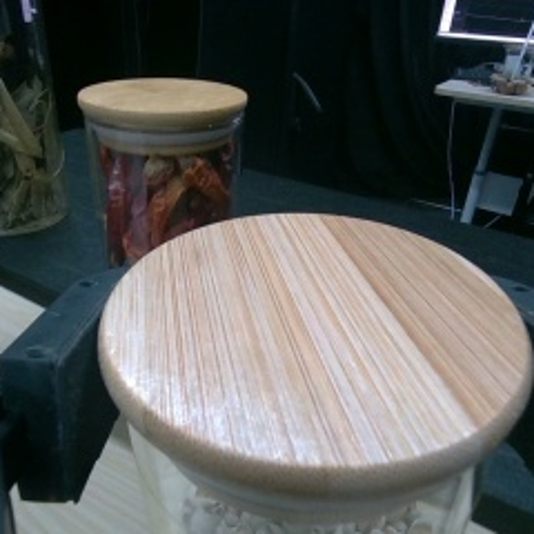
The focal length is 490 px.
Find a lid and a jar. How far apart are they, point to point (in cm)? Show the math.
Lid: pixel (314, 350), depth ≈ 5.9 cm
Jar: pixel (161, 121), depth ≈ 17.2 cm
Gap across the image ≈ 7.3 cm
Depth gap = 17.2 - 5.9 = 11.3 cm
Straight-line distance = √(gap across the image² + depth gap²) = √(7.3² + 11.3²) = 13.5 cm
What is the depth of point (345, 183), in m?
2.365
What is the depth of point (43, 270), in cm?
23.5
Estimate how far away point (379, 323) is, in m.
0.063
